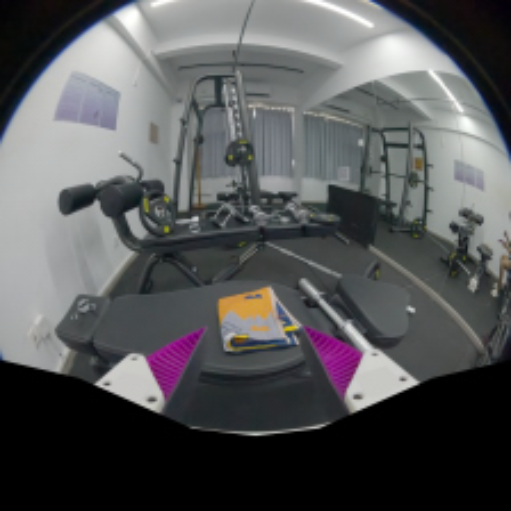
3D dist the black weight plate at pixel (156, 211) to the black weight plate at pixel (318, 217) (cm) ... 91.5
